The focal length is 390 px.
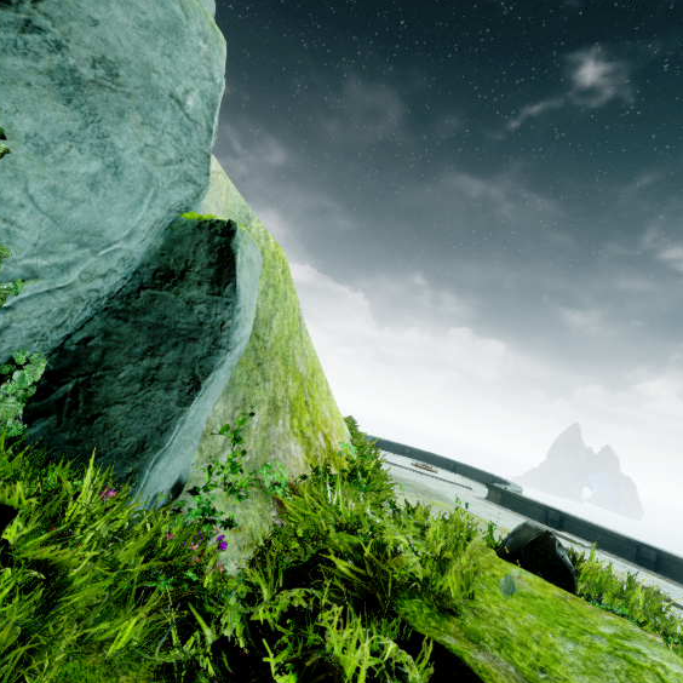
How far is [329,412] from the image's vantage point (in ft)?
23.3

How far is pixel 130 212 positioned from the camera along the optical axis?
324 centimetres

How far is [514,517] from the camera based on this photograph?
1784 centimetres

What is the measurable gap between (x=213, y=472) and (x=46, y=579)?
226 cm

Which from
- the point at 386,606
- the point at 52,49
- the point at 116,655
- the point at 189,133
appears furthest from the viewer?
the point at 189,133

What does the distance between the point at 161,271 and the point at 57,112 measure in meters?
1.34

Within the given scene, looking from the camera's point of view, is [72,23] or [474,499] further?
[474,499]

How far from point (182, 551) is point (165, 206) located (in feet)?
9.49

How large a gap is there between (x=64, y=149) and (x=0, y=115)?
0.36 m

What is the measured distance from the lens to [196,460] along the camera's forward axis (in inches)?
176

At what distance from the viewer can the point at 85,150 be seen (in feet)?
9.33

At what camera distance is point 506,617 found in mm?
2549

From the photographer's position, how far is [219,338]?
3704 millimetres

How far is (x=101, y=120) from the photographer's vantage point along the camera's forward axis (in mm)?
2895

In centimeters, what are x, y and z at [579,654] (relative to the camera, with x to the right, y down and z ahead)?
(144, 188, 236)

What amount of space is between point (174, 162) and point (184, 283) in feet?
3.55

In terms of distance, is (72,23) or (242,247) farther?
(242,247)

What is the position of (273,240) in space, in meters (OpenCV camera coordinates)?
(-1.21, -1.83, 6.96)

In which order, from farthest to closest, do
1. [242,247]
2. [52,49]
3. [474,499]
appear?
[474,499]
[242,247]
[52,49]

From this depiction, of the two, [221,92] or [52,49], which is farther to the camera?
[221,92]

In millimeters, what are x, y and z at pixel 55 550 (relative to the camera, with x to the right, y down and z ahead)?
(-1490, 1085, 2131)

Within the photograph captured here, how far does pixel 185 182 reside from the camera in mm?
3646

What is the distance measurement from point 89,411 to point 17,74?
237 centimetres
